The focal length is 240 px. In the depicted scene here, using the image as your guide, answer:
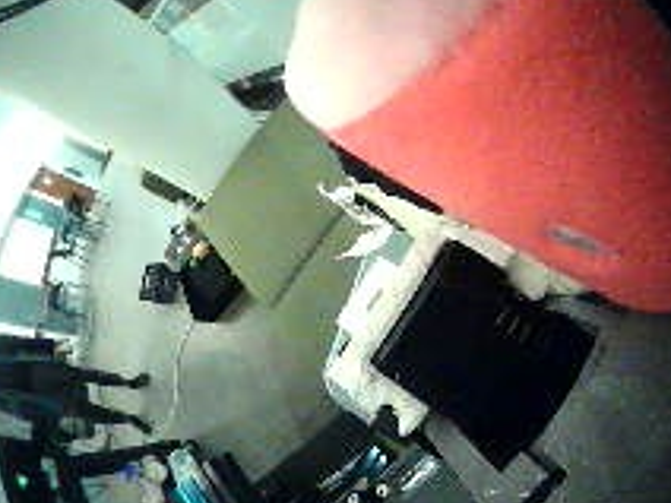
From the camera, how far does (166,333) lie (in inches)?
57.34

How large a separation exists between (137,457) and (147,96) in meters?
1.65

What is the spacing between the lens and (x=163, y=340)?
1.46m

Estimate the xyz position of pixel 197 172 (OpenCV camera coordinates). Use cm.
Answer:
(-68.6, -42.2, 107.1)

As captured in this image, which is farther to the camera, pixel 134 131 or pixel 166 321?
pixel 166 321

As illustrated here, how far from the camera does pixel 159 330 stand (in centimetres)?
150.4

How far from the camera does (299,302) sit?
565 mm

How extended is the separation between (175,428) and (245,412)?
76.6 cm

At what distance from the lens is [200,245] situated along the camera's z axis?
4.210 feet

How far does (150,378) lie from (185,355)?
1.944ft

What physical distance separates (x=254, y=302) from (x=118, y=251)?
296.1 centimetres

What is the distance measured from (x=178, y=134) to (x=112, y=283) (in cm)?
288.2

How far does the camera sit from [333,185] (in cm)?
63.3

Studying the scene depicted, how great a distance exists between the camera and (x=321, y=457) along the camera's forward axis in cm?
49.4

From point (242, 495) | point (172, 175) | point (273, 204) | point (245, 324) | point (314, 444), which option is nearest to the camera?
point (242, 495)

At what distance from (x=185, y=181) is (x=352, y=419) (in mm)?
1244

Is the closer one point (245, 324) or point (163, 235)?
point (245, 324)

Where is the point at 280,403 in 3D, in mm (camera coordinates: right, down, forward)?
(-252, 711, 953)

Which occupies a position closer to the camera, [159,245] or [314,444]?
[314,444]

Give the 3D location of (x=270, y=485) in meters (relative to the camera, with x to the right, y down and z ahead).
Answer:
(-0.187, 0.718, 0.495)

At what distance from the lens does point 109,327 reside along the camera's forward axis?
6.769ft

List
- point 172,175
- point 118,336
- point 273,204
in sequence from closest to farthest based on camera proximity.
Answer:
1. point 273,204
2. point 172,175
3. point 118,336

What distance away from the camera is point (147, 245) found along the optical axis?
6.865 feet
